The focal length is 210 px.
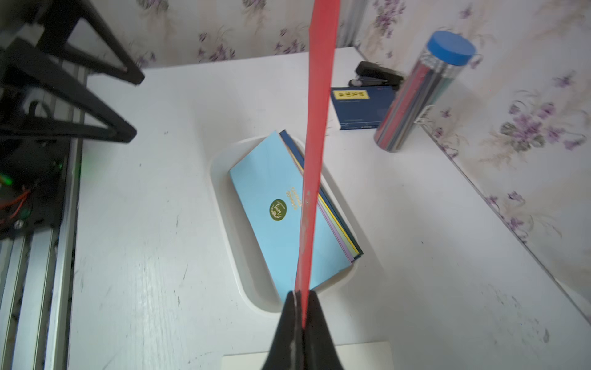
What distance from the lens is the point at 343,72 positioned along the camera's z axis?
596mm

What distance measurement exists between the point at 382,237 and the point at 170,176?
38.6 centimetres

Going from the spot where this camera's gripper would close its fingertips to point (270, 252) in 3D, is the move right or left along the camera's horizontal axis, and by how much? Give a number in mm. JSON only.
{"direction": "left", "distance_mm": 39}

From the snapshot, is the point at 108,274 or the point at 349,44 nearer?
the point at 108,274

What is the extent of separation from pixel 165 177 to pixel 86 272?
15.8 cm

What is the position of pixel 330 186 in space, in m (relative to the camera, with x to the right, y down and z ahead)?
(0.065, 0.004, 0.402)

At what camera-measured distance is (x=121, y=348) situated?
0.246 metres

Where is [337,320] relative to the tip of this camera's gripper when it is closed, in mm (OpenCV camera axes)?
(56, 128, 196)

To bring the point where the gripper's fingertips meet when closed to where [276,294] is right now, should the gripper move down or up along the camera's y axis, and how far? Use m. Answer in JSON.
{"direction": "down", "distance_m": 0.097}

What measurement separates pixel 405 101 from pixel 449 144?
22.6cm

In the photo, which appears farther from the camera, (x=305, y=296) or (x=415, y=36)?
(x=415, y=36)

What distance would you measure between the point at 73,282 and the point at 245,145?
0.285 meters

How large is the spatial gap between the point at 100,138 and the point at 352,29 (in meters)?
0.754

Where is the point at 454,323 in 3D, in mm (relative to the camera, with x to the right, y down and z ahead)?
(237, 197, 311)

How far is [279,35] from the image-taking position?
0.626m

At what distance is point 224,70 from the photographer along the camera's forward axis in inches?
20.77

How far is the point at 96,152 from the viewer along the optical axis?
0.367 metres

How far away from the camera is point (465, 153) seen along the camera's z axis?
0.486m

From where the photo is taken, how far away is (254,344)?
0.869 feet

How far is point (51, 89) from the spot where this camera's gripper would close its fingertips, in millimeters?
193

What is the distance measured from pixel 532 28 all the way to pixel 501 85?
0.280 feet

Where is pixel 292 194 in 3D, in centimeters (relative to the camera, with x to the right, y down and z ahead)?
(-0.7, 1.5, 30.8)

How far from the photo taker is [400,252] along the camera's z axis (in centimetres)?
35.5

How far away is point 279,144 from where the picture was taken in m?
0.334

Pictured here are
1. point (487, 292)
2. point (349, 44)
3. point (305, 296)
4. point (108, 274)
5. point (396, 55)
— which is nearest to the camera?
point (305, 296)

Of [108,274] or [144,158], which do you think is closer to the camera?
[108,274]

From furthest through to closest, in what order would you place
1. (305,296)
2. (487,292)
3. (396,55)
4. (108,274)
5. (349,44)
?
(349,44), (396,55), (487,292), (108,274), (305,296)
